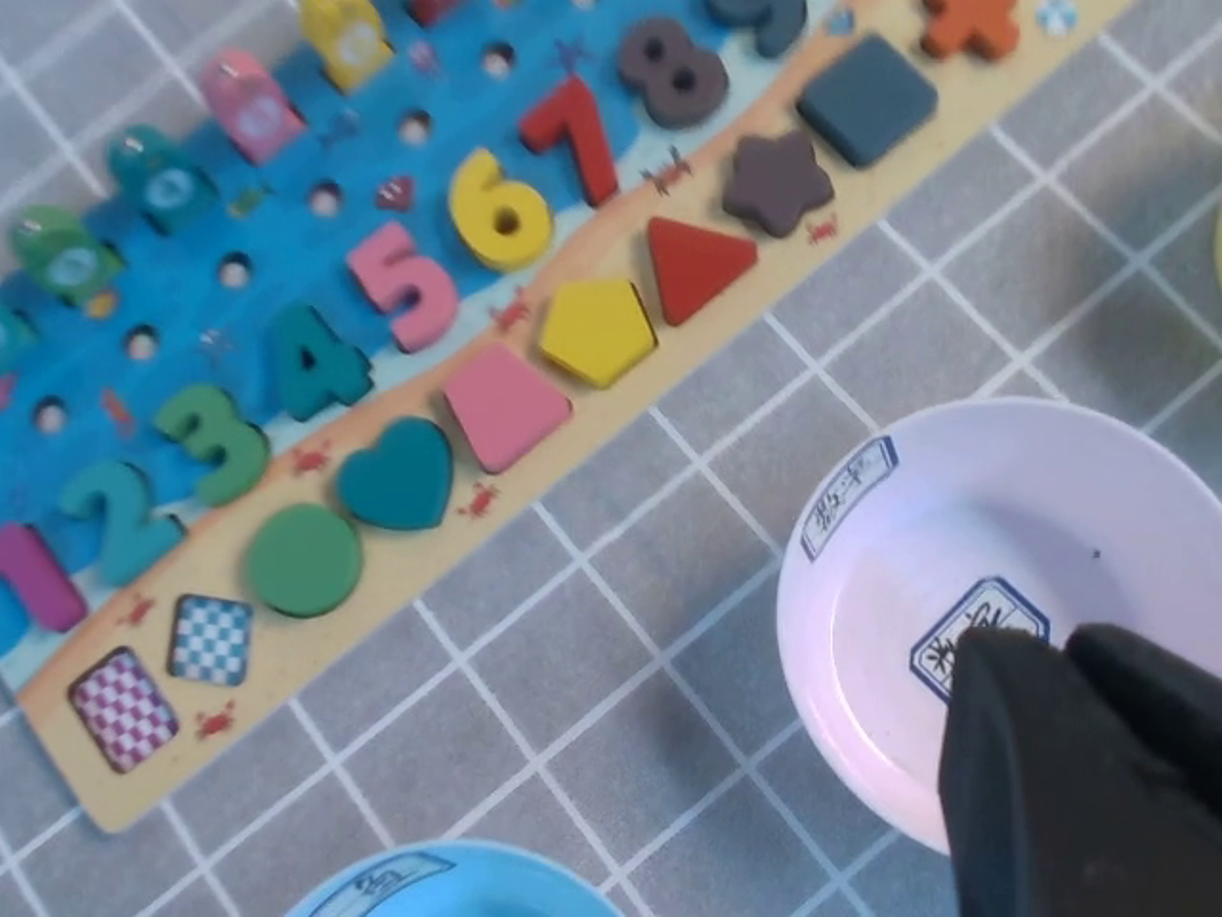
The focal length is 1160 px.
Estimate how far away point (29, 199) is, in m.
0.423
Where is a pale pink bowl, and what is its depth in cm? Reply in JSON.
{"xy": [995, 516], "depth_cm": 33.8}
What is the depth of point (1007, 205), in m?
0.372
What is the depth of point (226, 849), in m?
0.351
